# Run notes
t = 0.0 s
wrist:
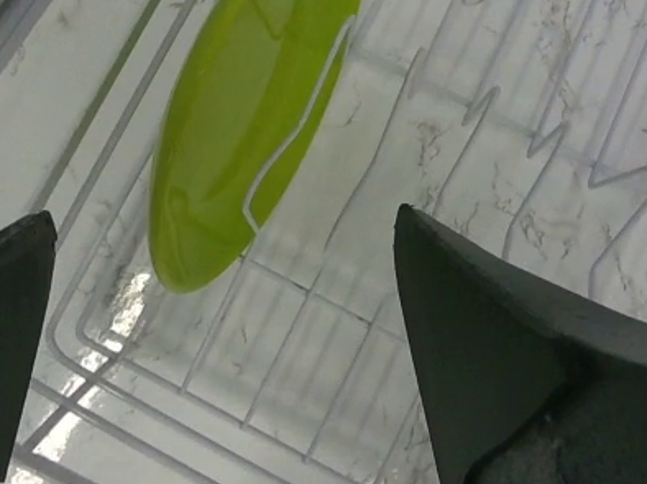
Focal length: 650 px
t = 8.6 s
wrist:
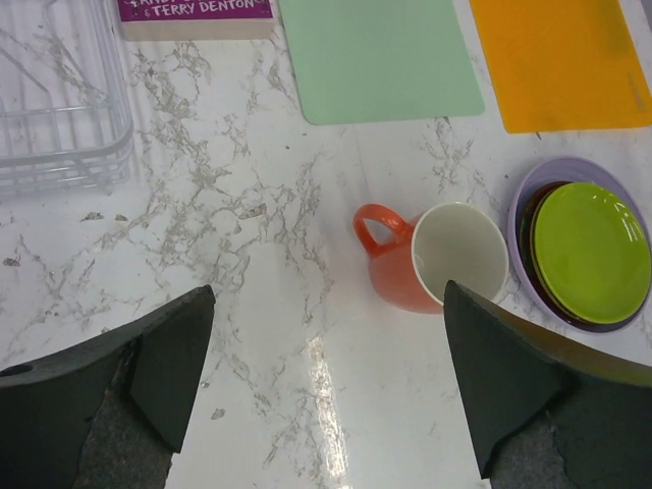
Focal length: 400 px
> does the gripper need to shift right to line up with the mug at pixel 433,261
yes
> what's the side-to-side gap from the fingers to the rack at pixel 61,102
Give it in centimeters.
left by 21.9
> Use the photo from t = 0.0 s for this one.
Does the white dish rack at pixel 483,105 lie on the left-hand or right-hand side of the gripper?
right
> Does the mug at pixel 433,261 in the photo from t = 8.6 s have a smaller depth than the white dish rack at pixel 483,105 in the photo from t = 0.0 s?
no
